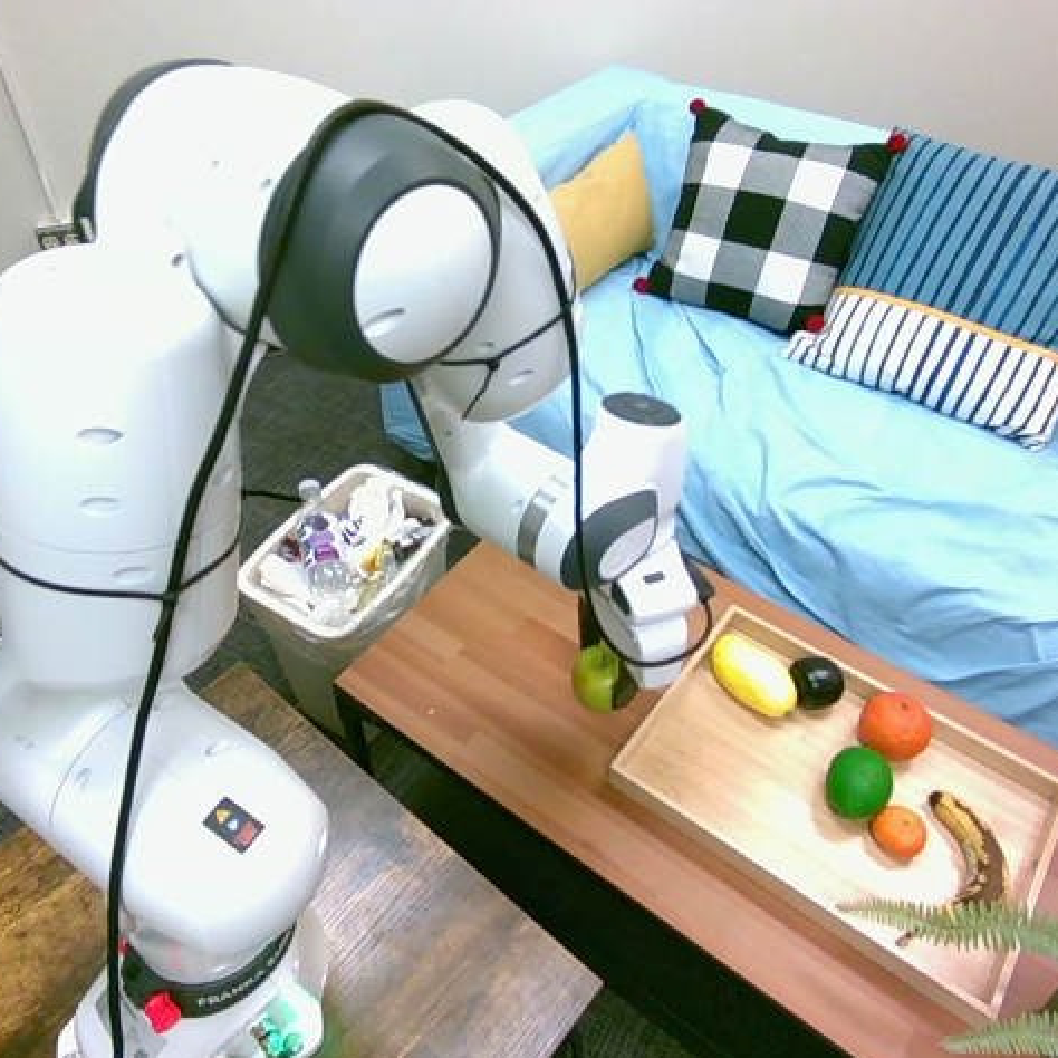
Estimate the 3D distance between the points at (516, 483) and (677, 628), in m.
0.209
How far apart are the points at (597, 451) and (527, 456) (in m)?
0.061
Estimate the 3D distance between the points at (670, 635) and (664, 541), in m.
0.085
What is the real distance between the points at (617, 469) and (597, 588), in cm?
9.8
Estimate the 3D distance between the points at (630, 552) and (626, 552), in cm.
0.7
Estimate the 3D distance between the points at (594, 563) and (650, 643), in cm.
13.8
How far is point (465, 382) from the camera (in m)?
0.531
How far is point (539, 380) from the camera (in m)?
0.524
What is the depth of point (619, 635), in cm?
86.1
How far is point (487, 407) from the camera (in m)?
0.548
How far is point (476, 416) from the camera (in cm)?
57.0
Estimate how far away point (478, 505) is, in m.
0.747
